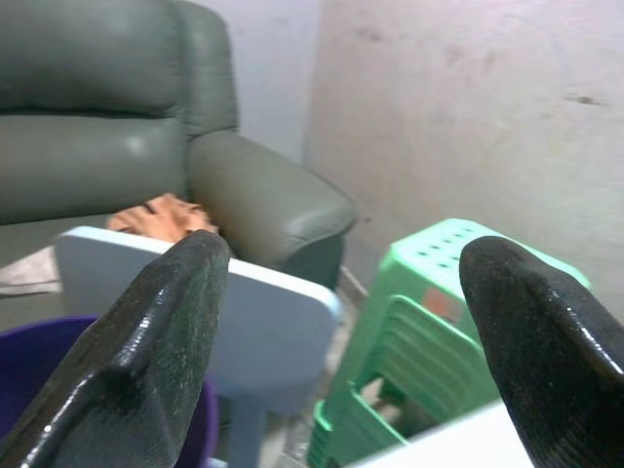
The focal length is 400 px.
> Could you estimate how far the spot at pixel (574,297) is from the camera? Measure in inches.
Roughly 2.6 in
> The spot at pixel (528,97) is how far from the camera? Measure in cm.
Roughly 77.6 cm
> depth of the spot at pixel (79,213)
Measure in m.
Roughly 0.941 m
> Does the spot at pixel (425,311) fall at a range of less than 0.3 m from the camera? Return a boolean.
False
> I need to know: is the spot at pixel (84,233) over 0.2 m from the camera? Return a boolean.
True
